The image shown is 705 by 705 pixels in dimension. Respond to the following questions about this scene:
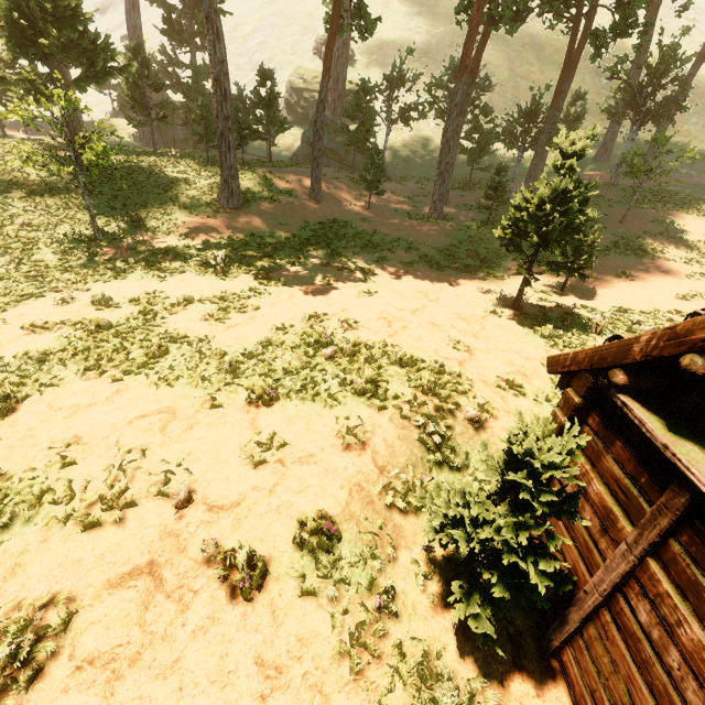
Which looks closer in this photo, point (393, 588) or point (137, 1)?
point (393, 588)

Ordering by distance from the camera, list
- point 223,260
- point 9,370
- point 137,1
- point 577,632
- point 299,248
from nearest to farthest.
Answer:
point 577,632
point 9,370
point 223,260
point 299,248
point 137,1

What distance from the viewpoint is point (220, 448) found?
6461mm

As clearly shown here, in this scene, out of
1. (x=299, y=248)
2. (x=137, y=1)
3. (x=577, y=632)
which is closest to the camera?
(x=577, y=632)

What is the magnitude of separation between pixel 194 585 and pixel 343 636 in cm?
216

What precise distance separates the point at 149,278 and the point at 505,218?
13774 millimetres

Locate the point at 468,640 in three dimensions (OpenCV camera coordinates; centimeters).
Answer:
(168, 417, 510)

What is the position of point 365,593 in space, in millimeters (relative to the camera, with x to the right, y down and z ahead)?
(185, 3518, 5152)

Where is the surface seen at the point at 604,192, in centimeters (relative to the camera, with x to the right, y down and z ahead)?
(1979, -1260, 2772)

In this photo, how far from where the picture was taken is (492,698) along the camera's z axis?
179 inches

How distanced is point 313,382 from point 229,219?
45.6 ft

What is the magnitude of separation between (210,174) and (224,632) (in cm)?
2324

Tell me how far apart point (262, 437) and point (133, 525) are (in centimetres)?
234

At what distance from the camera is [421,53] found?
161 feet

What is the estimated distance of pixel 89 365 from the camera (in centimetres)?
818

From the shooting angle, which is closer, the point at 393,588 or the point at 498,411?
the point at 393,588

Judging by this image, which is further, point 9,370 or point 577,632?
point 9,370

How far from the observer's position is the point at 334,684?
4.34m

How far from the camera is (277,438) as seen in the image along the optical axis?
670 centimetres

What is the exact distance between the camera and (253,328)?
10.3m

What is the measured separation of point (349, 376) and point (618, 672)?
585 centimetres

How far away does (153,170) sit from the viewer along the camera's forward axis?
20.7 metres

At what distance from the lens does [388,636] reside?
15.9ft
